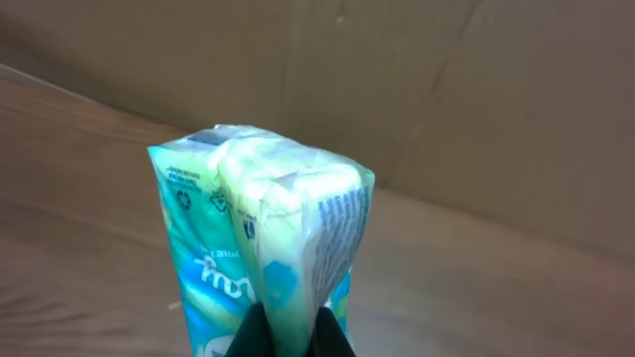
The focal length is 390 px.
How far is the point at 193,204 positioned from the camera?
95 millimetres

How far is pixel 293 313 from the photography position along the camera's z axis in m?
0.077

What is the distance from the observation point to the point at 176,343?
0.380m

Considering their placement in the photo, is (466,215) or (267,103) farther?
(466,215)

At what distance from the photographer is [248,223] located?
82 mm

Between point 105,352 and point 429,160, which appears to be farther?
point 429,160

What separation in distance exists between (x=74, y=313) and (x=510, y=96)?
470mm

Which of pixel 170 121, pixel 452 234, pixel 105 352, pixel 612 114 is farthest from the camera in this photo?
pixel 170 121

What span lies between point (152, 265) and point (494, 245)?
0.403 m

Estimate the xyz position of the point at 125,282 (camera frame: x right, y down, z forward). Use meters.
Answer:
(-0.206, 0.112, 0.406)

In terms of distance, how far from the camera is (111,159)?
1.599ft

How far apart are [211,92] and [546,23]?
13.76 inches

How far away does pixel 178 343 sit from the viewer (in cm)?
38.0

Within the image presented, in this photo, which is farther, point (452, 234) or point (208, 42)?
point (452, 234)

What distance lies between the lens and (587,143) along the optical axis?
35.9cm

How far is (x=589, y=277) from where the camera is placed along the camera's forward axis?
1.527 feet

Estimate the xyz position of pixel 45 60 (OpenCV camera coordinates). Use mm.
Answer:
(-388, -169, 536)

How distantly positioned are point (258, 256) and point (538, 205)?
0.453 metres

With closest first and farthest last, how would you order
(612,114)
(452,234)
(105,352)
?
(612,114) < (105,352) < (452,234)

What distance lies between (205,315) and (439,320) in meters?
0.373

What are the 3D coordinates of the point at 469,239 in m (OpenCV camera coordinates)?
(0.186, 0.074, 0.478)

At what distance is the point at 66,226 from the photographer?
43.2 cm

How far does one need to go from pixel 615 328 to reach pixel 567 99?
28.3 cm
